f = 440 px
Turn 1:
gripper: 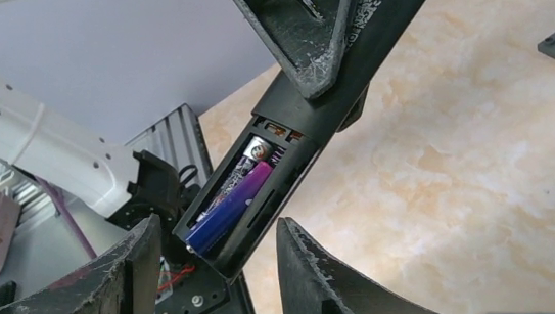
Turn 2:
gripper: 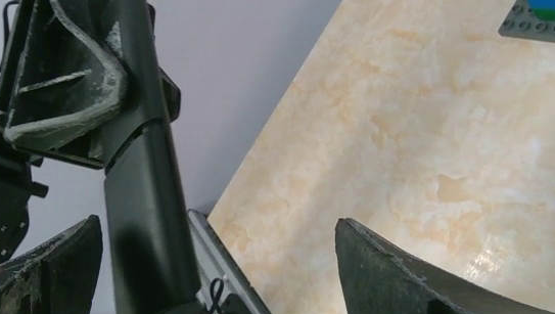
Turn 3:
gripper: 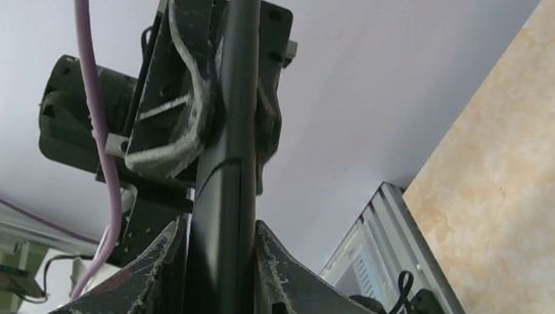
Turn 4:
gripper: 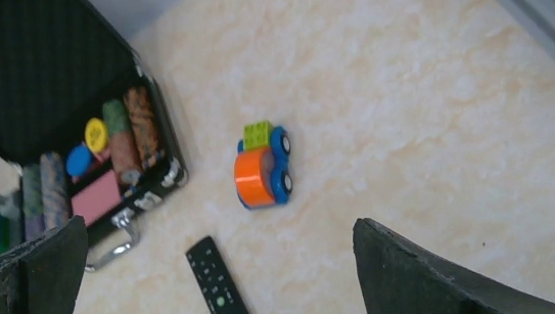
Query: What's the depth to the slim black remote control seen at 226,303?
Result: 47.6 cm
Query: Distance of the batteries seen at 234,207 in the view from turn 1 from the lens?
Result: 16.5 cm
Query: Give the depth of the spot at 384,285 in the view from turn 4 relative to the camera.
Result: 12.3 cm
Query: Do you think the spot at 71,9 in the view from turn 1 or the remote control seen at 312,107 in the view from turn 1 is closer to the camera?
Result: the remote control seen at 312,107 in the view from turn 1
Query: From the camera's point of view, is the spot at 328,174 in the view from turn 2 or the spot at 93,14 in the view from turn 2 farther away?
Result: the spot at 328,174 in the view from turn 2
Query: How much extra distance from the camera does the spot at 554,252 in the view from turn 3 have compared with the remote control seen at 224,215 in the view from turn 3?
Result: 30.6 cm
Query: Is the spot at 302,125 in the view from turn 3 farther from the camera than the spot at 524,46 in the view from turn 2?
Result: yes
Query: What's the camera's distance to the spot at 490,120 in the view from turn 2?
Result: 44.8 cm
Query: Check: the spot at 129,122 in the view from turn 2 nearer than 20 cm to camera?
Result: yes
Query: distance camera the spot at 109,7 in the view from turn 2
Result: 20.2 cm
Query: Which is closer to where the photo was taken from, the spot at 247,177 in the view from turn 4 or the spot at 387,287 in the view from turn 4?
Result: the spot at 387,287 in the view from turn 4
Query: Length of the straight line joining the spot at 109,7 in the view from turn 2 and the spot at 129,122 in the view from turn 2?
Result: 7.7 cm
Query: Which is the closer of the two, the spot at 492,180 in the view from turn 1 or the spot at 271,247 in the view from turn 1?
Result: the spot at 492,180 in the view from turn 1
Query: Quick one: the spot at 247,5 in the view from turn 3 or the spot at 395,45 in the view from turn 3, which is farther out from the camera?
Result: the spot at 395,45 in the view from turn 3
